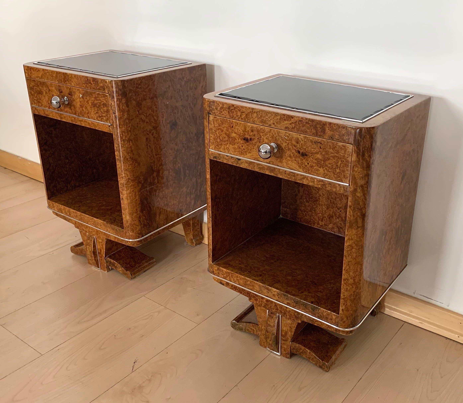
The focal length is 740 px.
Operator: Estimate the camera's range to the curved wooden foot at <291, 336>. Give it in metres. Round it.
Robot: 1.79 m.
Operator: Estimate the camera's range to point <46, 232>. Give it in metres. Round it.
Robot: 2.44 m.
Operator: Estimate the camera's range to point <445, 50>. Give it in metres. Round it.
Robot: 1.68 m.
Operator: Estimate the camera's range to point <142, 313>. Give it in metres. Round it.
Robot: 2.00 m.
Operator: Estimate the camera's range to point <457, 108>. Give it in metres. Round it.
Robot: 1.71 m.
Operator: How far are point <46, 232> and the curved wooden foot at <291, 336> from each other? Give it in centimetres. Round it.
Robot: 102 cm.
